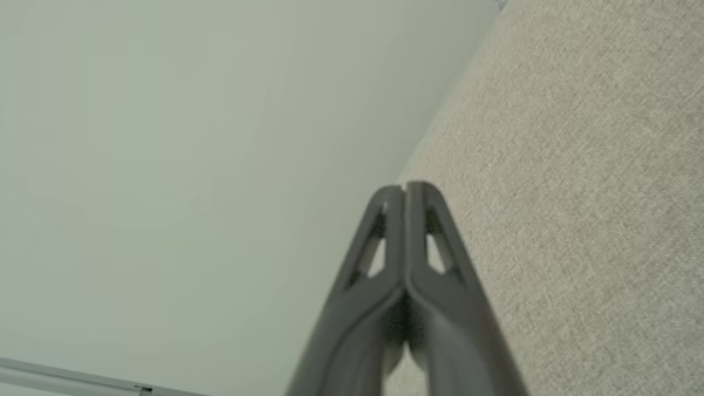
**Question:** how far away is the spot at 431,27 from the camera in this shot
Roughly is fine.
**Answer:** 71cm

**Question:** Could you check if the spot at 592,81 is closer to the camera than 10cm?
**Answer:** No

**Question:** The spot at 568,379 — depth? Roughly is fine.
**Answer:** 21cm

